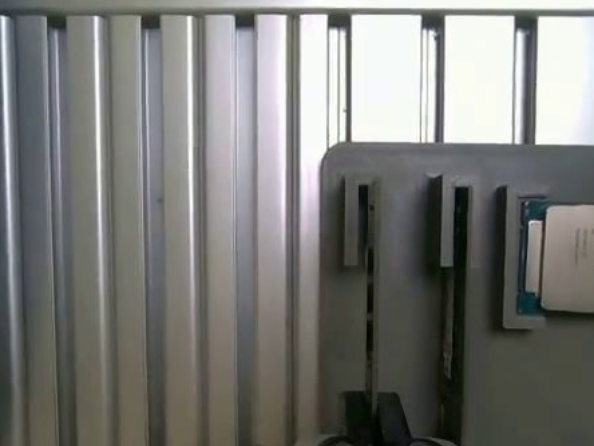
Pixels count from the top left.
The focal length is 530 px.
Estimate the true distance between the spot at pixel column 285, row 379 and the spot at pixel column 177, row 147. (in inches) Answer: 4.3
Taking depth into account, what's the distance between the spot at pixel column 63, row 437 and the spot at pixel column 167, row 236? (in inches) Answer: 4.0
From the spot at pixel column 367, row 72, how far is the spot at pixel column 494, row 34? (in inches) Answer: 2.2
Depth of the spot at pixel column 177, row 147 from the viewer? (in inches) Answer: 9.1
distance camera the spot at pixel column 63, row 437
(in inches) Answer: 9.1
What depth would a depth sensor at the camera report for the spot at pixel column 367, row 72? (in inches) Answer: 8.9
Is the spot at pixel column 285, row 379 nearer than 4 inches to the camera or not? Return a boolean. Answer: false
